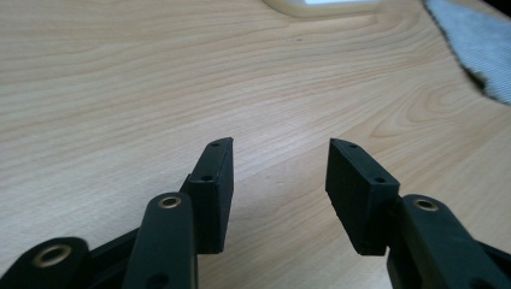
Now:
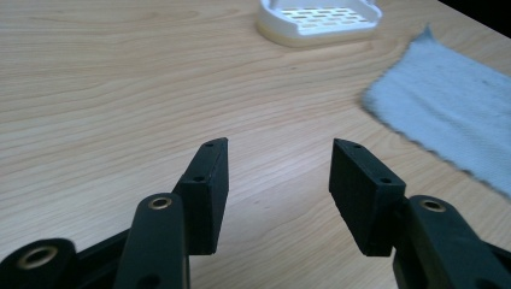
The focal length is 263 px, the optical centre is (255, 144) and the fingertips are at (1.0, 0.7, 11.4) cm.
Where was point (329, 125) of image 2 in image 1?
[338, 100]
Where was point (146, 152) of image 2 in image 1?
[150, 123]
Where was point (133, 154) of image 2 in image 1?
[135, 125]
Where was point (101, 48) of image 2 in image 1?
[92, 8]
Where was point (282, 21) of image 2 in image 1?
out of view
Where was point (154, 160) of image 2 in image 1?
[159, 132]
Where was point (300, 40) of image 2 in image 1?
[305, 10]
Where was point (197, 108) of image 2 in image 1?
[201, 78]
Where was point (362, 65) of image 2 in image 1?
[367, 39]
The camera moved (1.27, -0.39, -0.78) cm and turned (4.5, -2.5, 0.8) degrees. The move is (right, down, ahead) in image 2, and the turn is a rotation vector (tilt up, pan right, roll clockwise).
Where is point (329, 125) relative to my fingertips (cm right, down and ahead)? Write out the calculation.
Same point in image 1: (338, 100)
Lens distortion: small
Corrected for the turn = (338, 100) rotated by (-4.5, 2.5, -0.8) degrees = (349, 119)
Parallax in x = 349 - 329 = 20 px
Pixels from centre = 349 - 255 = 94 px
Depth = (focal length * move right - pixels from centre * move ahead) / parallax = (263 * 1.27 - 94 * (-0.78)) / 20 = (334.01 - (-73.32)) / 20 = 407.33 / 20 = 20.4 cm
Right of the camera = (x - centre x) * depth / focal length = (329 - 255) * 20.4 / 263 = 5.7 cm
Down from the camera = (y - centre y) * depth / focal length = (125 - 144) * 20.4 / 263 = -1.5 cm
Offset = (right, down, depth) - fingertips = (5.7, -1.5, 20.4) - (1.0, 0.7, 11.4) = (4.7, -2.2, 9.0) cm
Would closing now pinch that exact spot? no
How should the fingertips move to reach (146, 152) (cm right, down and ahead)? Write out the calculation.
Same point in image 1: (150, 123)
Lens distortion: small
Corrected for the turn = (150, 123) rotated by (-4.5, 2.5, -0.8) degrees = (163, 145)
Parallax in x = 163 - 146 = 17 px
Pixels from centre = 163 - 255 = -92 px
Depth = (focal length * move right - pixels from centre * move ahead) / parallax = (263 * 1.27 - (-92) * (-0.78)) / 17 = (334.01 - 71.76) / 17 = 262.25 / 17 = 15.4 cm
Right of the camera = (x - centre x) * depth / focal length = (146 - 255) * 15.4 / 263 = -6.4 cm
Down from the camera = (y - centre y) * depth / focal length = (152 - 144) * 15.4 / 263 = 0.5 cm
Offset = (right, down, depth) - fingertips = (-6.4, 0.5, 15.4) - (1.0, 0.7, 11.4) = (-7.4, -0.2, 4.0) cm
Would closing now pinch that exact spot? no
